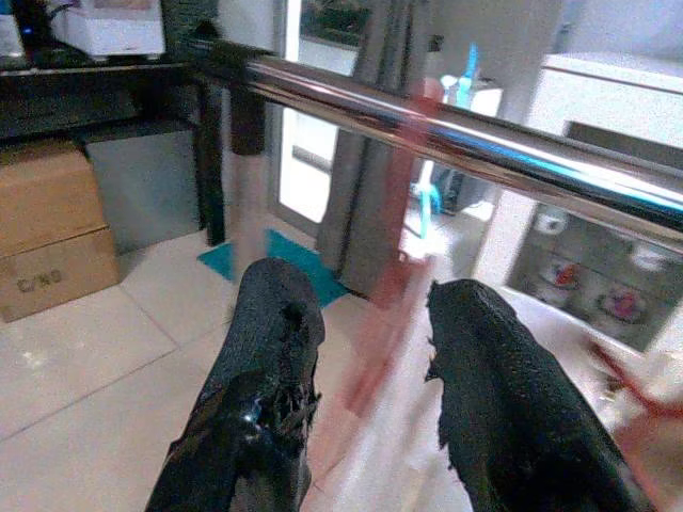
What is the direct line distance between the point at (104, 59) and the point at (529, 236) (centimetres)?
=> 111.7 centimetres
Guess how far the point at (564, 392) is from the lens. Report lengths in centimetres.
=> 6.3 centimetres
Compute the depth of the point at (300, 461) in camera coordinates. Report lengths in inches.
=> 2.6 inches
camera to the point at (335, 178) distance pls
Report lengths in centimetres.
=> 123.2 centimetres
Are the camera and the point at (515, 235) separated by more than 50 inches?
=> no
